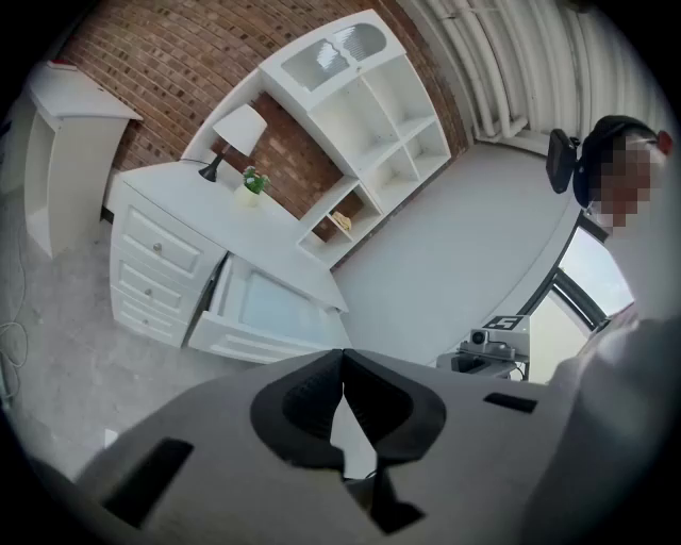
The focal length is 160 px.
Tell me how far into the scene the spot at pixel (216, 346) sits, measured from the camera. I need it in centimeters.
30.8 cm from the camera.
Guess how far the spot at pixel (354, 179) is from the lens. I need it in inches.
Depth: 32.1 in.
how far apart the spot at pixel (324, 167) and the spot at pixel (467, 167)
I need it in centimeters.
They're about 127.4 cm apart.
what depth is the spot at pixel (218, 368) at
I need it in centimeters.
Somewhere near 71.3 cm.
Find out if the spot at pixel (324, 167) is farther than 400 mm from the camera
yes
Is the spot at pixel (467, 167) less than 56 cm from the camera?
no
